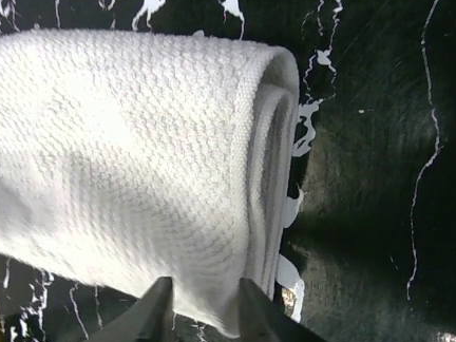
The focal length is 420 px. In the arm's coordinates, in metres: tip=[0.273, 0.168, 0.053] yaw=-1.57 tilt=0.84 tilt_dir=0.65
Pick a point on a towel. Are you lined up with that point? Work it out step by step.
Towel: at (117, 160)
Going straight down, the gripper lands at: (228, 275)
Offset right in the image ≈ -0.058 m
Offset up in the image ≈ 0.042 m
Image right, in the arm's axes = (cos(yaw), sin(yaw)) = (cos(-1.57), sin(-1.57)) = (0.001, -1.000)
Image up, in the arm's axes = (-sin(yaw), cos(yaw)) = (1.000, 0.001)
Move = offset right * image right + offset up * image up = -0.058 * (0.001, -1.000) + 0.042 * (1.000, 0.001) = (0.042, 0.058) m
Target = tip + move = (0.273, 0.168) + (0.042, 0.058) = (0.315, 0.226) m
Length of the move = sqrt(0.042^2 + 0.058^2) = 0.072 m
Lined up (within 0.02 m)? 0.072 >= 0.02, so no
